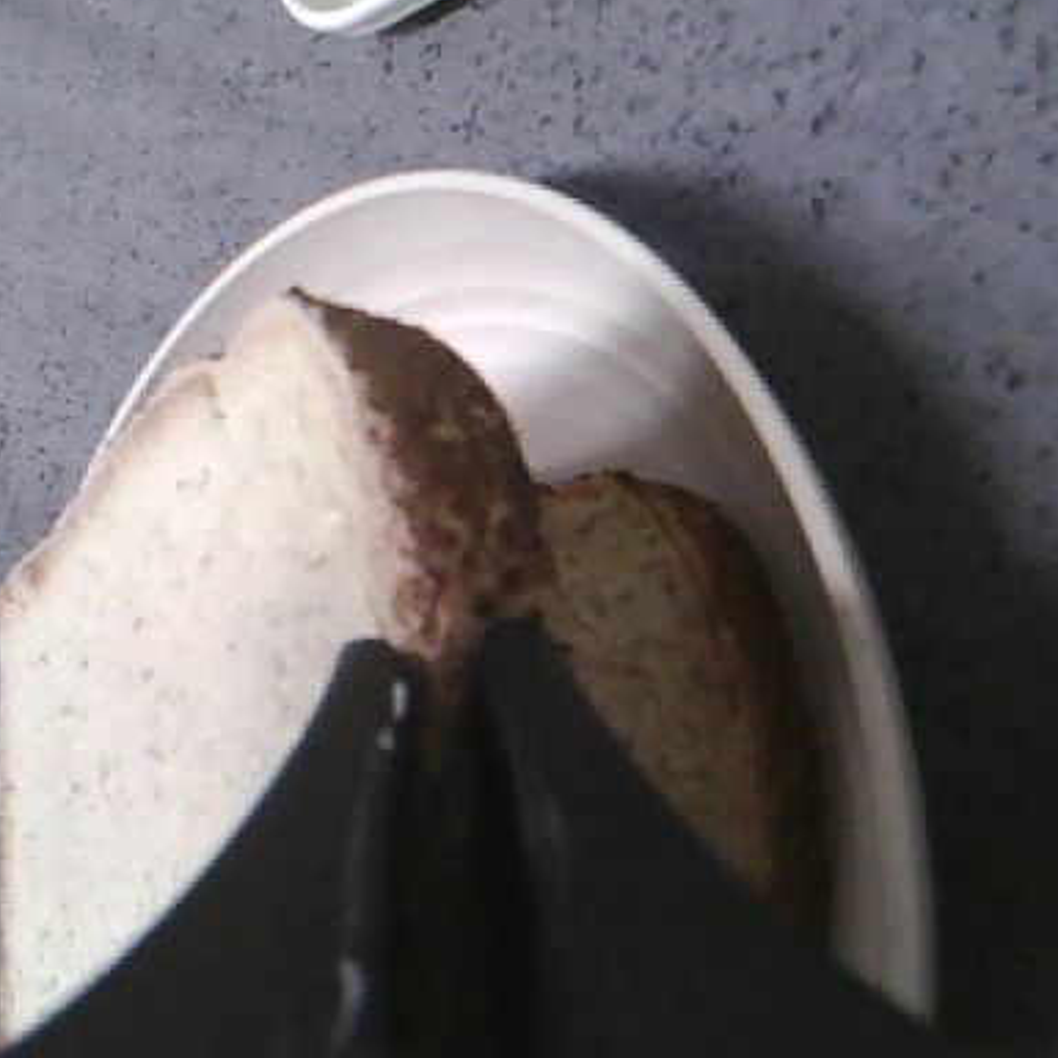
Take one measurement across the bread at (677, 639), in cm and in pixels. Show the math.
Real size ≈ 5.2 cm
Edge pixels: (588, 478), (825, 904)
Apparent size = sqrt((825 - 588)^2 + (904 - 478)^2) = 487 px
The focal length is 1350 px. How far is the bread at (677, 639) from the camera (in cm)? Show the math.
Distance = focal length * real size / apparent size = 1350 * 5.2 / 487 = 14.4 cm
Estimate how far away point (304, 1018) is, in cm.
6.3
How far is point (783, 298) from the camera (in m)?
0.175
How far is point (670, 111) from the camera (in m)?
0.199
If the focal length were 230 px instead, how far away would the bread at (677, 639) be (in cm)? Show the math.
Distance = focal length * real size / apparent size = 230 * 5.2 / 487 = 2.5 cm
